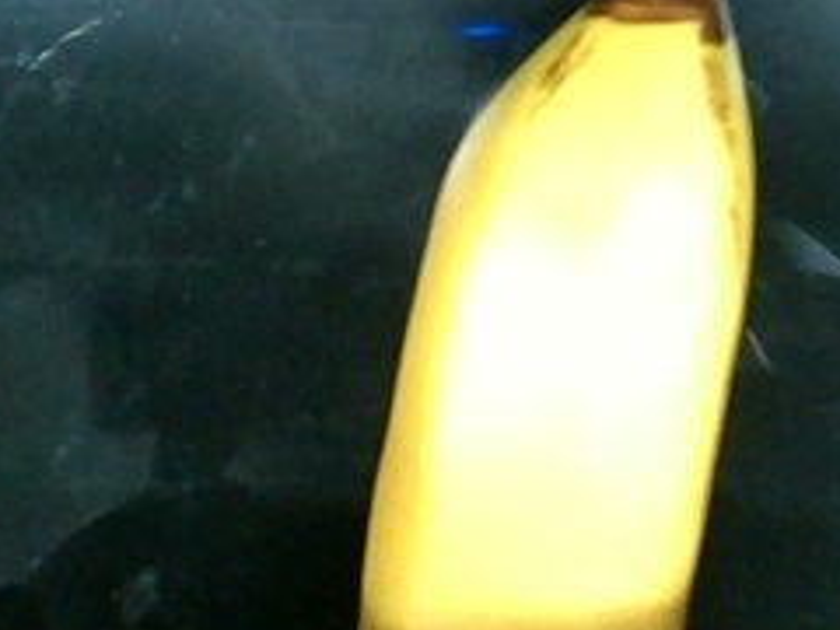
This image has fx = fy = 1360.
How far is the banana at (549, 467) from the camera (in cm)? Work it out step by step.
Real size ≈ 3.5 cm
Opposite edges: (383, 454), (710, 481)
Size in pixels = √((710 - 383)² + (481 - 454)²) = 328 px
Depth = focal length × real size / size in pixels = 1360 × 3.5 / 328 = 14.5 cm
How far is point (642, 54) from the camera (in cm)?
13.8
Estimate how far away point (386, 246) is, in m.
0.172
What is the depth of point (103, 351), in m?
0.175
